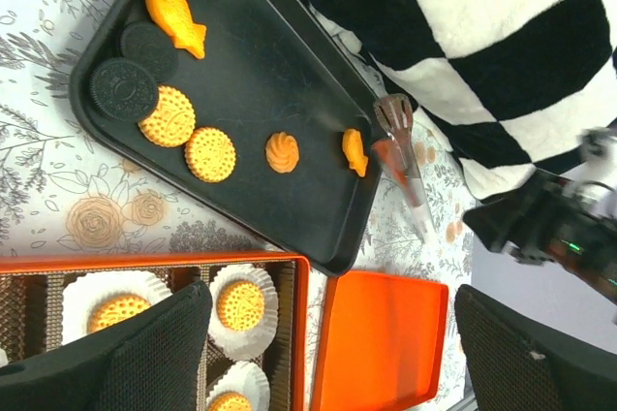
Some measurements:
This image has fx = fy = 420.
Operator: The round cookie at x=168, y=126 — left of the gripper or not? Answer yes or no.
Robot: yes
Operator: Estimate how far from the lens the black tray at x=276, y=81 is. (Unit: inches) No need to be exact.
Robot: 17 inches
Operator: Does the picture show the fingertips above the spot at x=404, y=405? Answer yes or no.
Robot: yes
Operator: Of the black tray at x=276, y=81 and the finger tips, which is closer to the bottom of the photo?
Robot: the finger tips
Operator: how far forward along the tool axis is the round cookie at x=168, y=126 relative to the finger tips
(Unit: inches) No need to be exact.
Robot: 8 inches
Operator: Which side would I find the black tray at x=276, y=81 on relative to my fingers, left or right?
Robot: left
